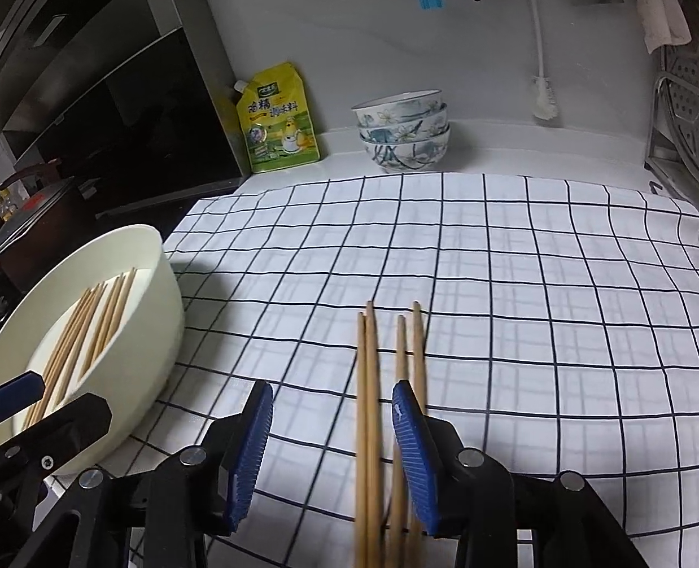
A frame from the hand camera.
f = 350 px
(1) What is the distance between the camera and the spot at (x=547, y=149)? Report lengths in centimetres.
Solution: 42.6 cm
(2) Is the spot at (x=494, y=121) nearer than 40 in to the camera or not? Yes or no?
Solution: Yes
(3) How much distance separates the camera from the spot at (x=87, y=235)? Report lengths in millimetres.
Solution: 406 mm
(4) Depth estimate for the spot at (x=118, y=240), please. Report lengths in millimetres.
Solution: 341 mm
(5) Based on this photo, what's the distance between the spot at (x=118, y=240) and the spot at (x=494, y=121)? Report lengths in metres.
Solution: 0.525 m
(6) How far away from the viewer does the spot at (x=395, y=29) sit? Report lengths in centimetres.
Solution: 38.8 cm
